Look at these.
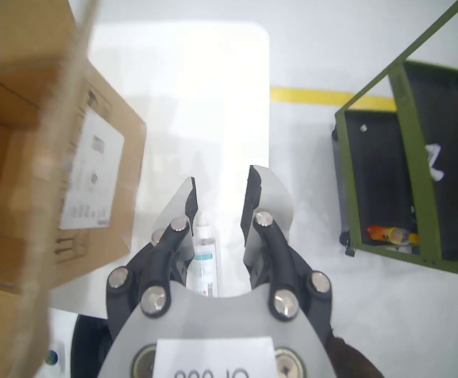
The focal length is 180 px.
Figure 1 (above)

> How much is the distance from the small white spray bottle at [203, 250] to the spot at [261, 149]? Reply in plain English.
distance from the small white spray bottle at [203, 250] to the spot at [261, 149] is roughly 20.4 cm
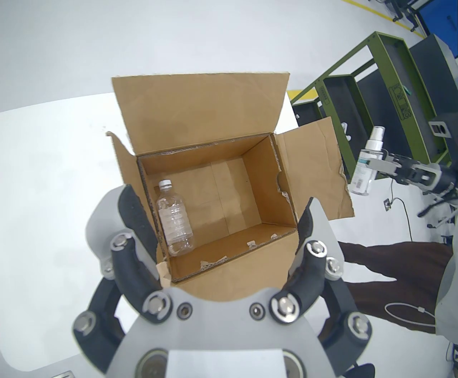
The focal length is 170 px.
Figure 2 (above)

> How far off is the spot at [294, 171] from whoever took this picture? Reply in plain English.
The image puts the spot at [294, 171] at a depth of 39.4 cm.
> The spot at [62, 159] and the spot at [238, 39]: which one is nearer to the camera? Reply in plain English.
Comparing how far the spot at [62, 159] and the spot at [238, 39] are from the camera, the nearer is the spot at [62, 159].
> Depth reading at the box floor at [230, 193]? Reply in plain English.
The box floor at [230, 193] appears at a camera distance of 51.5 cm.
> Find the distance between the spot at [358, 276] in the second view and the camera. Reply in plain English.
The range from the camera to the spot at [358, 276] in the second view is 142.4 cm.
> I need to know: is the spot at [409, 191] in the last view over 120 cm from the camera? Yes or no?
Yes
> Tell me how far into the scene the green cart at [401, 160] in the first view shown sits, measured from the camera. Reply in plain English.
The green cart at [401, 160] in the first view shown has a depth from the camera of 83.2 cm.
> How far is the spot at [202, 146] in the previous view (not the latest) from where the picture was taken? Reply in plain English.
The spot at [202, 146] in the previous view (not the latest) appears at a camera distance of 31.6 cm.
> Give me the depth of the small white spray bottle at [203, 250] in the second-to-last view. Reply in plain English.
Seen from the camera, the small white spray bottle at [203, 250] in the second-to-last view lies at a depth of 29.6 cm.
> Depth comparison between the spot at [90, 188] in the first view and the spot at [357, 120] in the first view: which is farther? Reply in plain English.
Of the pair the spot at [90, 188] in the first view and the spot at [357, 120] in the first view, the one farther out is the spot at [357, 120] in the first view.
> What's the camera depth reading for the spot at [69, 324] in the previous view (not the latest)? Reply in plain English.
In camera coordinates, the spot at [69, 324] in the previous view (not the latest) has a depth of 52.4 cm.
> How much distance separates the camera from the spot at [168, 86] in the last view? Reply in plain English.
Relative to the camera, the spot at [168, 86] in the last view sits at a depth of 24.3 cm.
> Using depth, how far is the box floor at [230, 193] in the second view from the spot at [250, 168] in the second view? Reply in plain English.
The vector from the box floor at [230, 193] in the second view to the spot at [250, 168] in the second view has a length of 10.0 cm.
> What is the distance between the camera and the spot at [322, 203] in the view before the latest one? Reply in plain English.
The camera sees the spot at [322, 203] in the view before the latest one at a depth of 92.4 cm.
